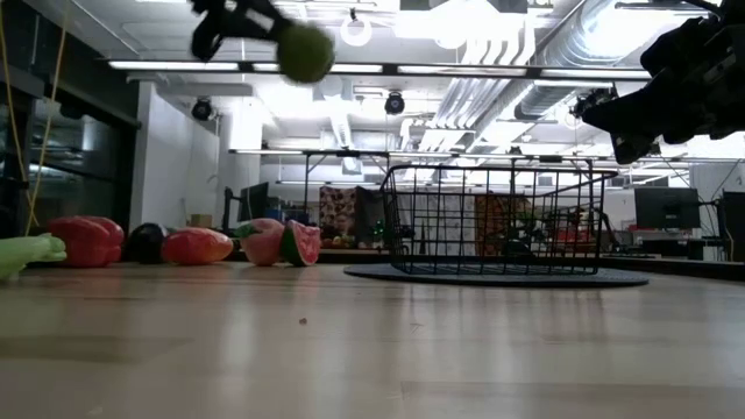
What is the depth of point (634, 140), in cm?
40.4
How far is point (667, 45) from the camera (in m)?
0.393
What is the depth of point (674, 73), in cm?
39.9
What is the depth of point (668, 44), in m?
0.391
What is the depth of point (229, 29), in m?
0.465
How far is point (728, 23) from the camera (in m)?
0.363
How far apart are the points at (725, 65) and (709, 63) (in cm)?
6.7
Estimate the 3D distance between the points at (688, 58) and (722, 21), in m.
0.039
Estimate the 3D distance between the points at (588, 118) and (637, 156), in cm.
10.3
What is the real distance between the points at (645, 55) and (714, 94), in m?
0.090
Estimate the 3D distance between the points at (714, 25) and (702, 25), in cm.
1.0
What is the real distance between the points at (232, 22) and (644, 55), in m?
0.482
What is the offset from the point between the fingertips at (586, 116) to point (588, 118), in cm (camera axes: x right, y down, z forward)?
0.0, 0.2, -0.5
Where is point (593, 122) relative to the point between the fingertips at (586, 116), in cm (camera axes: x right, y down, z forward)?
0.6, 0.7, -0.3
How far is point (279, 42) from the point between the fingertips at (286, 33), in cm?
1.5
